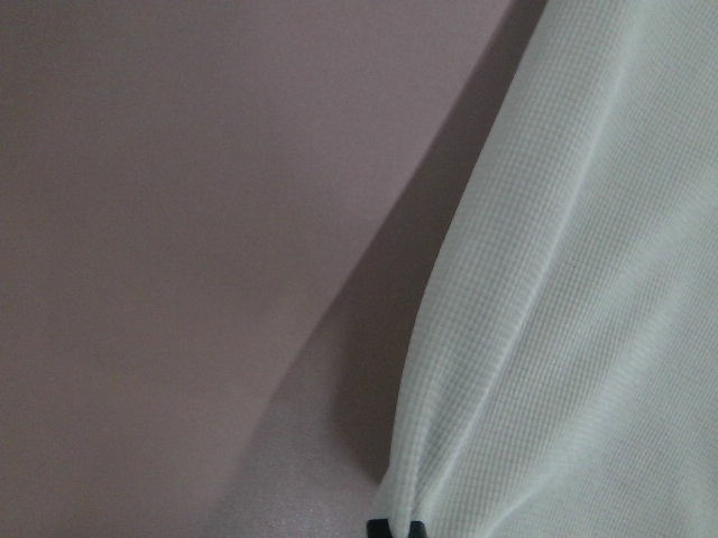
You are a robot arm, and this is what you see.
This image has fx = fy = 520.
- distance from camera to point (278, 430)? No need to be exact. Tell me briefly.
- The distance from the camera to point (278, 430) is 19 cm.
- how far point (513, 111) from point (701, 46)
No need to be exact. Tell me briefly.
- The direct distance between point (513, 111) and point (701, 46) works out to 9 cm.
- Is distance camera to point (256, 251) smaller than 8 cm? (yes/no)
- No.
